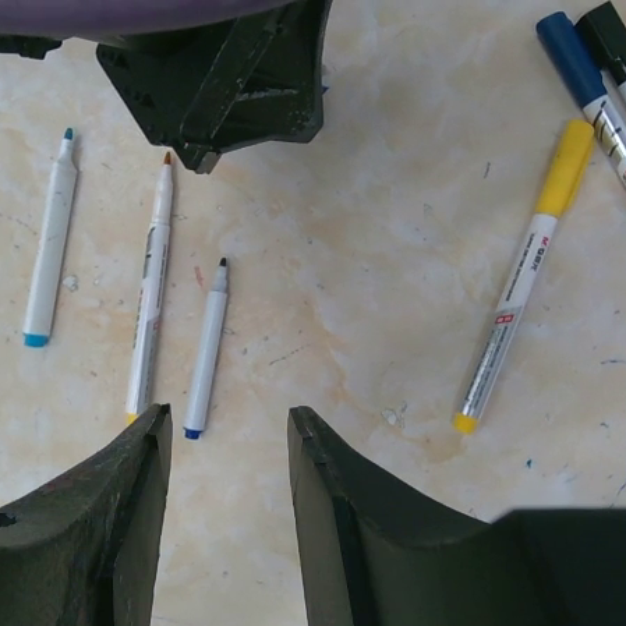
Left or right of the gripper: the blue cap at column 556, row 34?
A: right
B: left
A
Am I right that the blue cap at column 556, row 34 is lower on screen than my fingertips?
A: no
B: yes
A
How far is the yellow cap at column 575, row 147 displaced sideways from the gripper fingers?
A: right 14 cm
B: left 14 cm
A
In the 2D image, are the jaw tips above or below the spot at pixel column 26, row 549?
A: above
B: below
A
